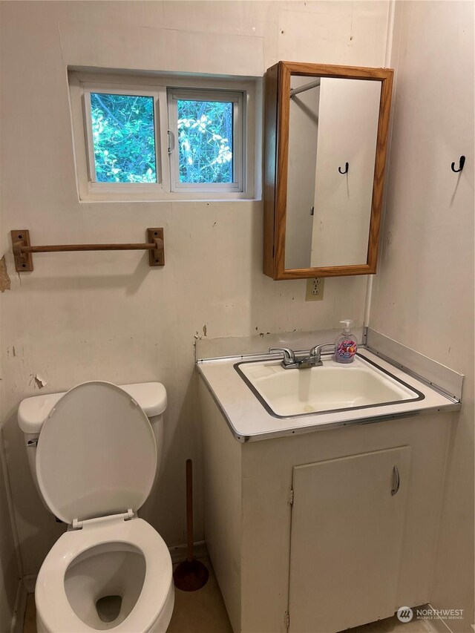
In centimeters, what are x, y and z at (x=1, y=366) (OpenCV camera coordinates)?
(-77, 16, 152)

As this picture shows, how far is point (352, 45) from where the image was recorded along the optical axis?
1.57m

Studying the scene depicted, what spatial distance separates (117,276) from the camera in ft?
5.11

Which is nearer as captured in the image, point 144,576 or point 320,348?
point 144,576

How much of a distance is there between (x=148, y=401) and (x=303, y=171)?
93cm

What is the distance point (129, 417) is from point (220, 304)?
509 millimetres

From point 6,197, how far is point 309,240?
989 mm

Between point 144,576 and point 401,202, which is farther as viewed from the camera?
point 401,202

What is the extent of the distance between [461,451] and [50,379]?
1342 millimetres

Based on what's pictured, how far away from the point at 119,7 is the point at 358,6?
78 cm

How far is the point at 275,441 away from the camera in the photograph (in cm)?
126

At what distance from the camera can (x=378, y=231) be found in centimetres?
167

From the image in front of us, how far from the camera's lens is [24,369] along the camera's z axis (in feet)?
5.06

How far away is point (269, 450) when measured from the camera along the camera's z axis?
4.14 feet

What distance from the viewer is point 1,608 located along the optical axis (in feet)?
4.54

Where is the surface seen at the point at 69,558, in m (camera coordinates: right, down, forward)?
(-0.48, 0.70, 1.33)

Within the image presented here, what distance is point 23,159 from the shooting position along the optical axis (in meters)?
1.39

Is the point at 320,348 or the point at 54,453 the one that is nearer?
the point at 54,453

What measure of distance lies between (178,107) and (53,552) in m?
1.46

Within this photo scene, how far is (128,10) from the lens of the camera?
138cm

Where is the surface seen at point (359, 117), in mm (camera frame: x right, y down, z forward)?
(418, -681, 1579)
